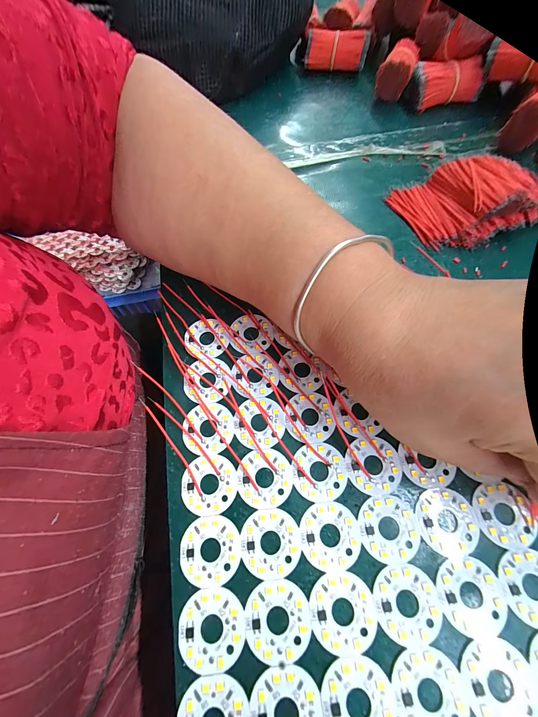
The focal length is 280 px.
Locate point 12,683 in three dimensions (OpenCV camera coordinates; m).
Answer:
(-0.093, 0.118, 0.101)

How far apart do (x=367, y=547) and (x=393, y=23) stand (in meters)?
0.543

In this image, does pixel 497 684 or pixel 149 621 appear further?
pixel 149 621

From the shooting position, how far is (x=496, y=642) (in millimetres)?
126

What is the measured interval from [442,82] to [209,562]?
46.6 cm

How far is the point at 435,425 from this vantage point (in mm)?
108

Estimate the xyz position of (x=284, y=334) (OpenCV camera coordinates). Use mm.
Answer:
(11, -17, 194)

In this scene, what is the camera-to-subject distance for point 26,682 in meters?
0.105

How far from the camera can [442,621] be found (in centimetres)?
12.9

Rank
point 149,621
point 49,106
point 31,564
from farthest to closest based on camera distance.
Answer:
point 149,621 → point 49,106 → point 31,564

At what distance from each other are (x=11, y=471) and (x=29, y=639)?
64 mm

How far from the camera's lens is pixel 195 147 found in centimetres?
15.5

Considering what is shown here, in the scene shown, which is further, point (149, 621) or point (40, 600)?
point (149, 621)

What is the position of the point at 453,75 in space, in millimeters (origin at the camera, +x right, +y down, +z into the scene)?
(190, -292, 287)

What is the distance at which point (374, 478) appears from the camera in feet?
0.510

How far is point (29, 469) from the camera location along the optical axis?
12.0 cm

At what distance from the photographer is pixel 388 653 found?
0.412 ft

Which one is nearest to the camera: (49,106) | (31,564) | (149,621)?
(31,564)

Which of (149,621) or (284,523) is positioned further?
(149,621)

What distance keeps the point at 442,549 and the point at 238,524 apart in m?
0.104

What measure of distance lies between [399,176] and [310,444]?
0.267 m

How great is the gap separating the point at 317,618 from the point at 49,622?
0.378 ft

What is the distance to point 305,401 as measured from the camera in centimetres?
17.5
